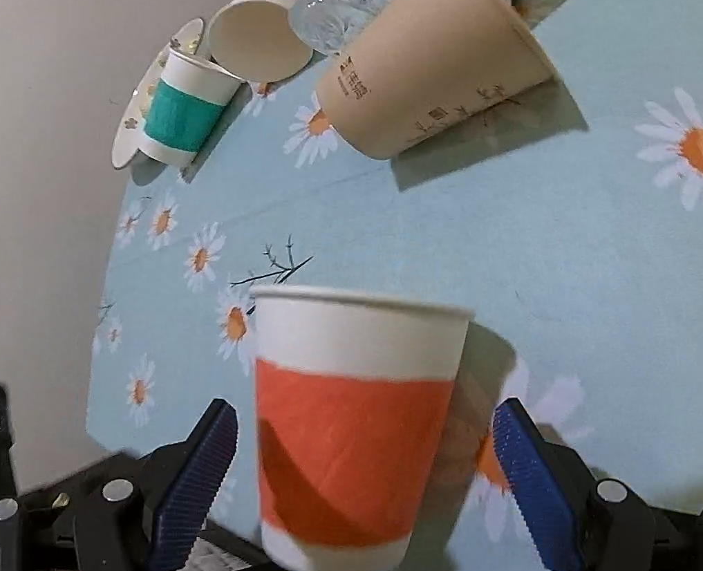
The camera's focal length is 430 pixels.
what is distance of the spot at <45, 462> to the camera ~55.8cm
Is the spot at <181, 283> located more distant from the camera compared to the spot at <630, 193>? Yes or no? yes
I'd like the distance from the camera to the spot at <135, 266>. ~39.4cm
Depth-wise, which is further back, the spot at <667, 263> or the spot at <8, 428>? the spot at <8, 428>
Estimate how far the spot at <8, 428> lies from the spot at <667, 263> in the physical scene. ~35.3cm
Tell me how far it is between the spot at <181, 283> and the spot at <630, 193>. ~30.2cm
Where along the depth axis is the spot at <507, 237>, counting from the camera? ~15.5cm
